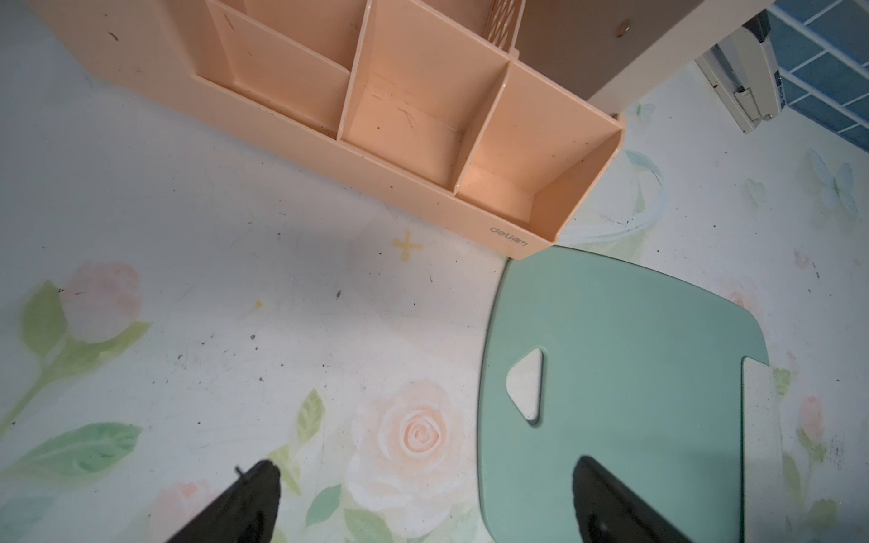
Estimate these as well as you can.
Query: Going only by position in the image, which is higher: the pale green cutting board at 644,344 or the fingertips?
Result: the pale green cutting board at 644,344
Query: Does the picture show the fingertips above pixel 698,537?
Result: yes
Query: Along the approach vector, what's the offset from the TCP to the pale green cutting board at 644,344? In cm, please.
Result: 17.6 cm
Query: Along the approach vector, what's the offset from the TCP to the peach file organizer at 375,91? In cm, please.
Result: 18.1 cm
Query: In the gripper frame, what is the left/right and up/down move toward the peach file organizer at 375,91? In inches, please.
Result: left 1.4 in, then up 4.1 in
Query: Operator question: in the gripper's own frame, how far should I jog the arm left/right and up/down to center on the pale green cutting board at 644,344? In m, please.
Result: right 0.210 m, then down 0.095 m
